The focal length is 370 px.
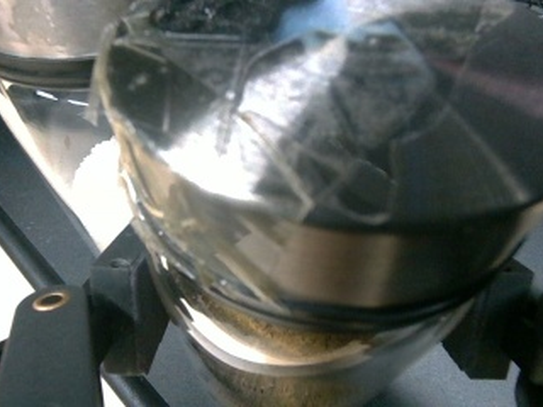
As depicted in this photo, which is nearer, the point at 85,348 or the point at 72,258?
the point at 85,348

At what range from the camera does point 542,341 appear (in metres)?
0.064

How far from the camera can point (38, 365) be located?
0.052m

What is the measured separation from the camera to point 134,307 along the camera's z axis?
0.237 ft

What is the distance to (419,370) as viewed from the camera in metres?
0.166

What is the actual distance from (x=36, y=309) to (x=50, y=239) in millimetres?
155

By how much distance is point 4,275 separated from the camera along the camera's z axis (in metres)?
0.189

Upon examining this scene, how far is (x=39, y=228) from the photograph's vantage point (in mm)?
199

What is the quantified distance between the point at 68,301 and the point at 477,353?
0.265 ft

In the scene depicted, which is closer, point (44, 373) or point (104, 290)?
point (44, 373)

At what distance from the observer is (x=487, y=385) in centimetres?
16.2

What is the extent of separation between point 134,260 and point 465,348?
7.2cm

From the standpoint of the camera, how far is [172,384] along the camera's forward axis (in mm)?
160

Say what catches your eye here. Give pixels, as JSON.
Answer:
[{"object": "brown jar", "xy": [341, 255]}]

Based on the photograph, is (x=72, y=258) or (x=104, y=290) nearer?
(x=104, y=290)

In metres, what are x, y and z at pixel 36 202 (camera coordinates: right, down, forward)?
(-0.137, -0.001, 0.209)

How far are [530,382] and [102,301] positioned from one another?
0.082m

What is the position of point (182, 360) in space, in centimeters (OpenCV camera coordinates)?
(-4.0, 7.1, 16.5)
